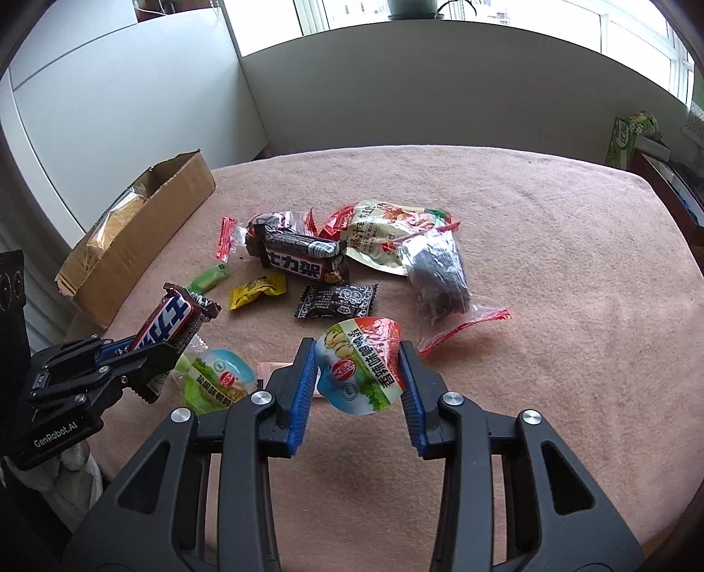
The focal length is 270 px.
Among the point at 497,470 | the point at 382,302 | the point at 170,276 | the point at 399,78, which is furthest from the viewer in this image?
the point at 399,78

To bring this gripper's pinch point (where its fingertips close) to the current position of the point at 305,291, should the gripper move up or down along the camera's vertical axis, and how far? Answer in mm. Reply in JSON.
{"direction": "up", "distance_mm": 28}

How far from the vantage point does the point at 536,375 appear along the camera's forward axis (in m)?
0.118

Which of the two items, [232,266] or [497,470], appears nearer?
[497,470]

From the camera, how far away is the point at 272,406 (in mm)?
77

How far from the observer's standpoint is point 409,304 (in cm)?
16.6

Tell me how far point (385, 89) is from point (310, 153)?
431mm

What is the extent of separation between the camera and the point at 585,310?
0.132m

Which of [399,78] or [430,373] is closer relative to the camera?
[430,373]

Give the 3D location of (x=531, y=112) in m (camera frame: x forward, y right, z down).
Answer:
(0.510, 0.478, -0.446)

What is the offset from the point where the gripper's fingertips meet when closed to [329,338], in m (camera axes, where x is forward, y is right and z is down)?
(-0.014, -0.011, -0.011)

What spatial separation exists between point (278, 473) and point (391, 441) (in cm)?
6.3

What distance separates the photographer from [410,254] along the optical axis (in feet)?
0.490

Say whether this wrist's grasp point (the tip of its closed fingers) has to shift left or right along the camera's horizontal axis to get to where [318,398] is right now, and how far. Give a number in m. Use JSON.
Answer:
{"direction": "left", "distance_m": 0.020}

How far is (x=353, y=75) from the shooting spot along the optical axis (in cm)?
56.7

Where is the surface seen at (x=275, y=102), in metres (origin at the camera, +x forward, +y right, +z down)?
(0.659, -0.232, -0.520)

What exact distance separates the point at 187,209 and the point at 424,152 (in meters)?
0.305

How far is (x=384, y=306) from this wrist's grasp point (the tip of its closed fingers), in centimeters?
4.8

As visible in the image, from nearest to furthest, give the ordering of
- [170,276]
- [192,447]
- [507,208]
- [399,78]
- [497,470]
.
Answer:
[192,447] < [497,470] < [507,208] < [170,276] < [399,78]

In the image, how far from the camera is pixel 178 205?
281 mm

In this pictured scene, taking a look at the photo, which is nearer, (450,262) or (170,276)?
(450,262)

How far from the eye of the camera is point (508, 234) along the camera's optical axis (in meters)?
0.188

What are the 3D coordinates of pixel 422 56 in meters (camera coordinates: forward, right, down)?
(0.487, 0.170, -0.549)

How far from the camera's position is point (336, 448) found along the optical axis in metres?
0.118

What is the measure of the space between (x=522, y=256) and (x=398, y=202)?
11.6 centimetres

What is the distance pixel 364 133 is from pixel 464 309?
70.8cm

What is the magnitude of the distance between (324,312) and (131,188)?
0.988 feet
